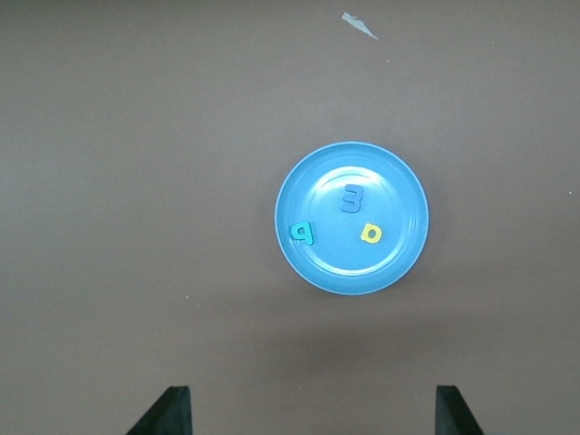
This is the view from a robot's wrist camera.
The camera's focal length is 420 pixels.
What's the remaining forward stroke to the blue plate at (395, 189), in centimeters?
Close to 39.0 cm.

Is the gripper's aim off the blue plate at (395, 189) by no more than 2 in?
no

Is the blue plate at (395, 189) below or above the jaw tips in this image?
The blue plate at (395, 189) appears above the jaw tips in the image.

